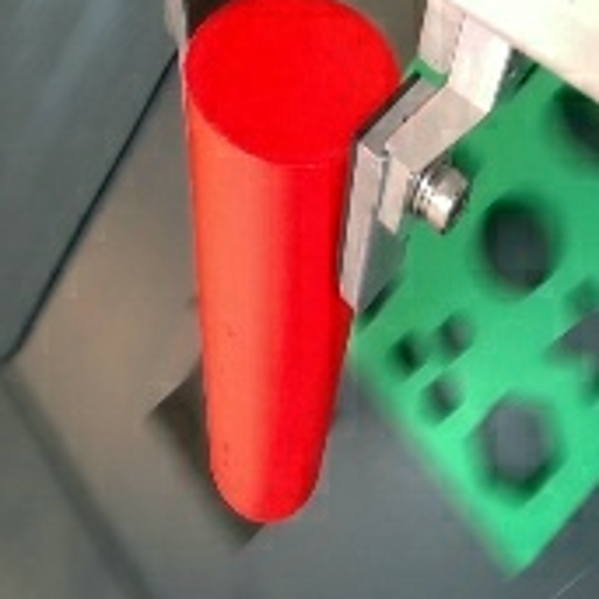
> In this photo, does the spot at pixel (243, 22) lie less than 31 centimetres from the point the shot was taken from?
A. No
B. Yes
B.
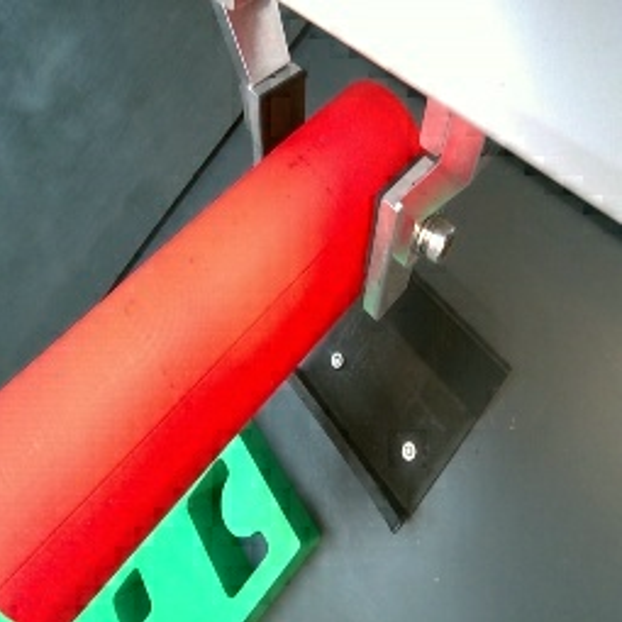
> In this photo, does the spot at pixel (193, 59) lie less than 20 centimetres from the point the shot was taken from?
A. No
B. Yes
A.
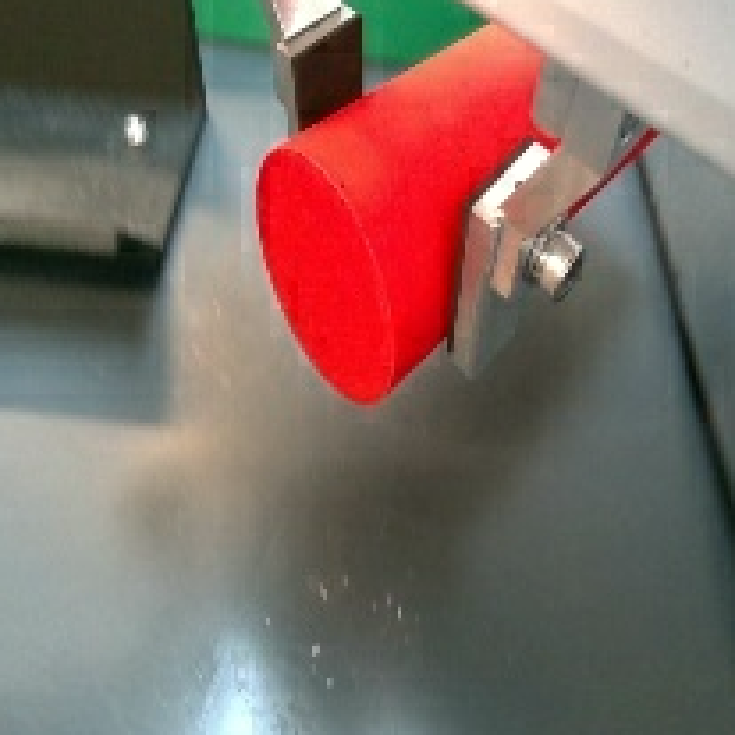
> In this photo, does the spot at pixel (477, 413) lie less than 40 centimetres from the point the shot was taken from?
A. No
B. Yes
B.
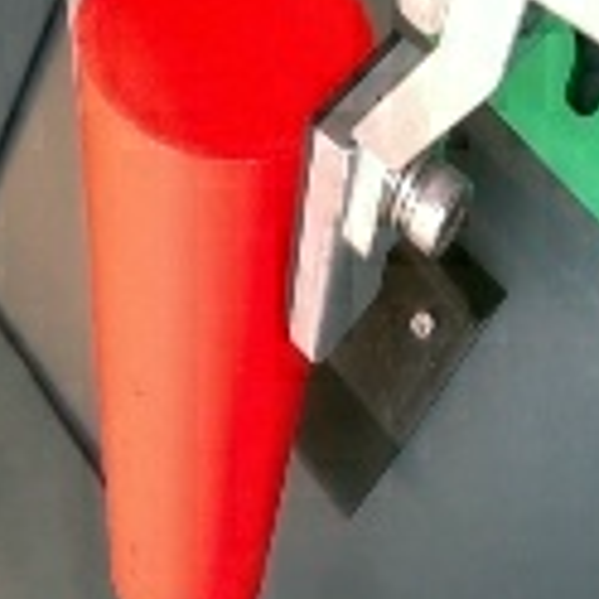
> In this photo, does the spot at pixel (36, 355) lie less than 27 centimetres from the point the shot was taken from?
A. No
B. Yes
A.
